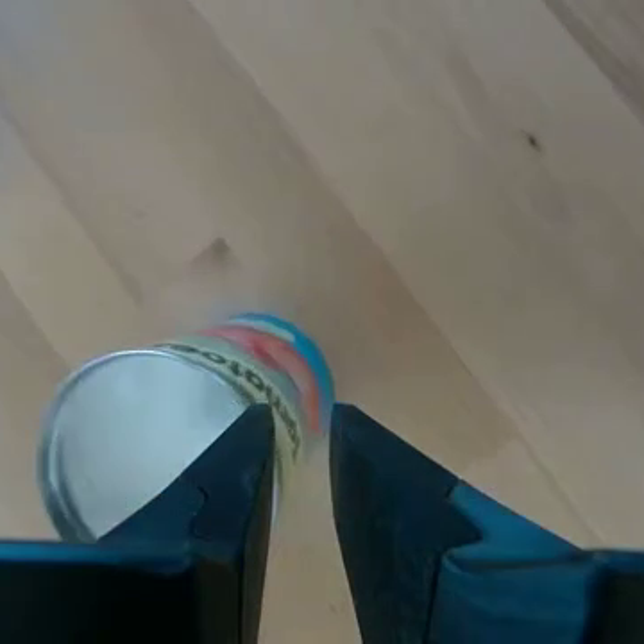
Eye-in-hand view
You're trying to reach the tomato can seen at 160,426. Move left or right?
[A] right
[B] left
B

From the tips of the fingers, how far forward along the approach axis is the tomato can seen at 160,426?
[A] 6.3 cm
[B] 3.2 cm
B

